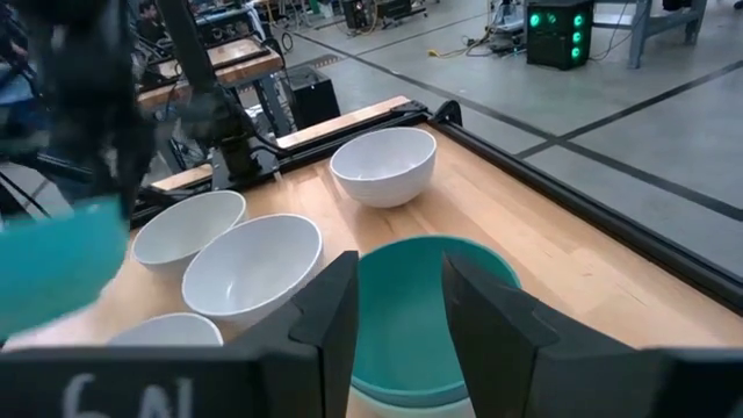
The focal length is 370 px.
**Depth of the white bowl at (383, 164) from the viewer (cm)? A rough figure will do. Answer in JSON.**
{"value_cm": 60}

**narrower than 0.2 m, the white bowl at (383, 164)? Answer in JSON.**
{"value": true}

